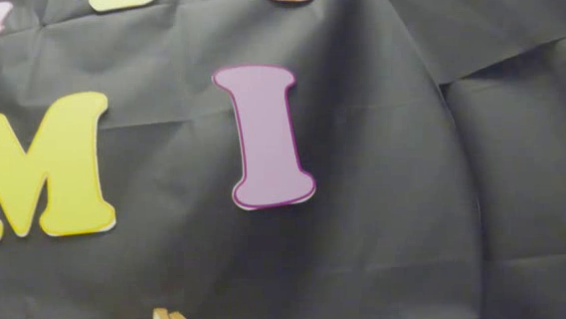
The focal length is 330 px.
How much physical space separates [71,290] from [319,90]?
2.161ft

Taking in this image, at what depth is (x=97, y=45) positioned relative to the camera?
2.072 ft

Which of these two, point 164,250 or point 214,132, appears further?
point 214,132

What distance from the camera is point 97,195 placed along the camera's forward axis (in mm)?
499

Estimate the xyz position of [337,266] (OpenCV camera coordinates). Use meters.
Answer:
(0.112, 0.221, 0.592)

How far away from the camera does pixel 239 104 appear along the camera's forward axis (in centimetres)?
62.1

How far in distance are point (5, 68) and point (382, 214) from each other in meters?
0.924

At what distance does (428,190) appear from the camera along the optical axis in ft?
2.159

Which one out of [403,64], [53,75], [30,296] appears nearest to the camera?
[30,296]

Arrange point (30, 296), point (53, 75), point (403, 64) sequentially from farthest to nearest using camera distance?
point (403, 64) → point (53, 75) → point (30, 296)

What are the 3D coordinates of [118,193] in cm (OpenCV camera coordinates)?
(-27.9, 5.8, 51.0)

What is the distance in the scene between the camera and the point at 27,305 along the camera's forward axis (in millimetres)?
388

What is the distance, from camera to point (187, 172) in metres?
0.553

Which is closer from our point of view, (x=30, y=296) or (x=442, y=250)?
(x=30, y=296)

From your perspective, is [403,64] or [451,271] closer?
[451,271]

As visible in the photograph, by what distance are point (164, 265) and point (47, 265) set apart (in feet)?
0.718

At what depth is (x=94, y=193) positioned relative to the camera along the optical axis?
1.634 ft

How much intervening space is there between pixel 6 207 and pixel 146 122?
330mm

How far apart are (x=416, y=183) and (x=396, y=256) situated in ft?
0.573

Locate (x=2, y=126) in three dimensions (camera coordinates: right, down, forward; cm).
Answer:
(-55.6, -12.6, 49.7)

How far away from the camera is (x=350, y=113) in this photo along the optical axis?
69.6cm

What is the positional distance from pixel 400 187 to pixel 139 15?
0.735m

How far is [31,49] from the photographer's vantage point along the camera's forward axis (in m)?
0.593
